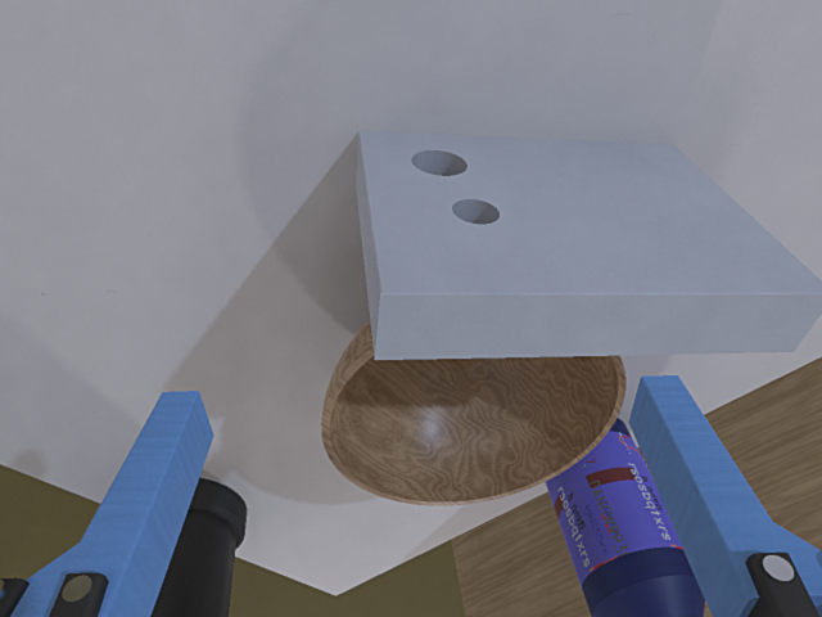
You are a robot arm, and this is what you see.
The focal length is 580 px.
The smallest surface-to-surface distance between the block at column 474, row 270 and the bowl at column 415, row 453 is 1.5 cm.
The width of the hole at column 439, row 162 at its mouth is 2.2 cm.
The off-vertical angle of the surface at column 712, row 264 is 0 deg.
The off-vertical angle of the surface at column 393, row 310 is 90 deg.
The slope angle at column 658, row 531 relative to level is 90 deg.
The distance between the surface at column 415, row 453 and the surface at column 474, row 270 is 18.3 cm.
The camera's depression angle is 49 deg.
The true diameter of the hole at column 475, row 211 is 1.7 cm.
